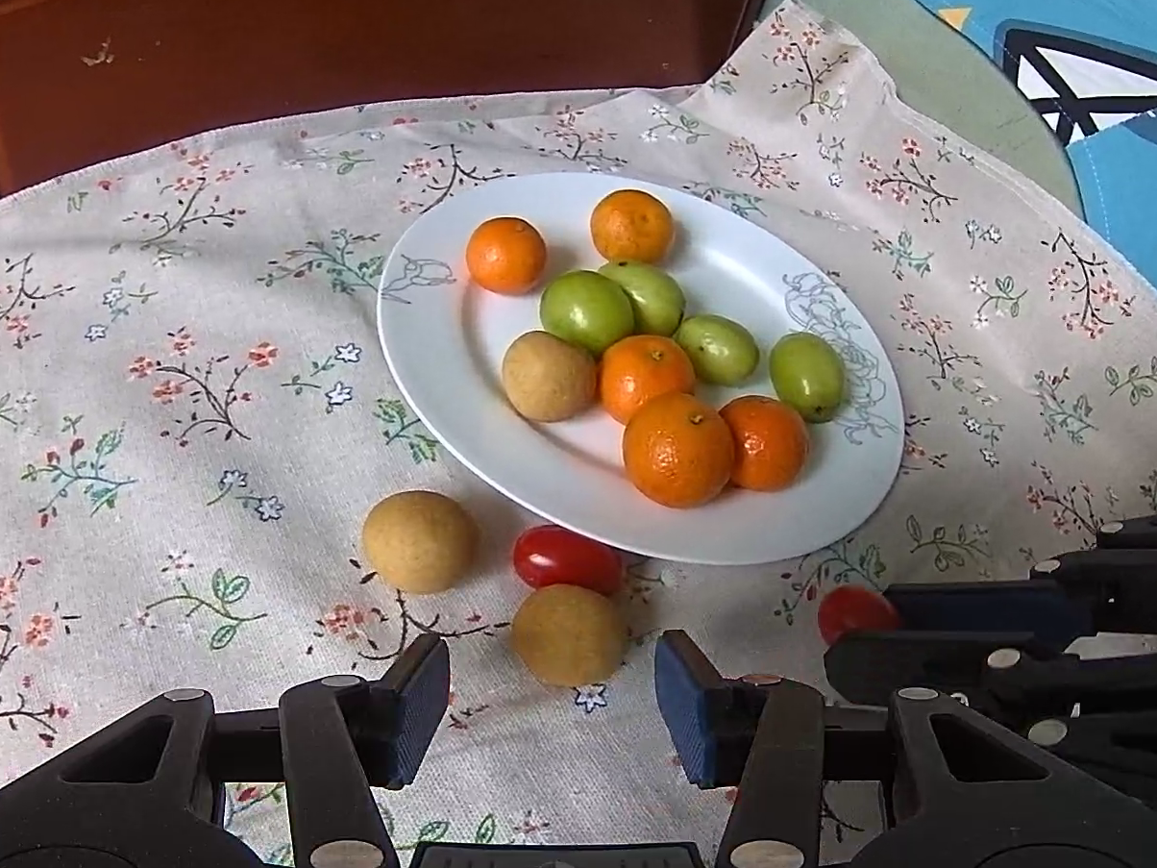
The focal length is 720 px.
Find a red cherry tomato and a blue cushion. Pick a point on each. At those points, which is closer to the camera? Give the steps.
Red cherry tomato: at (565, 560), depth: about 19.0 cm
Blue cushion: at (1087, 52), depth: about 22.6 cm
Compare the depths: 19.0 < 22.6
Closer to the camera: red cherry tomato
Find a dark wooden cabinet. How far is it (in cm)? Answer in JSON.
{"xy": [366, 5], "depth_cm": 27.5}
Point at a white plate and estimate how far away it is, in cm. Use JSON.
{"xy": [461, 430], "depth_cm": 20.9}
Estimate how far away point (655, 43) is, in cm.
36.8
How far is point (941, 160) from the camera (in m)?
0.308
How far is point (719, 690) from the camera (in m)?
0.108
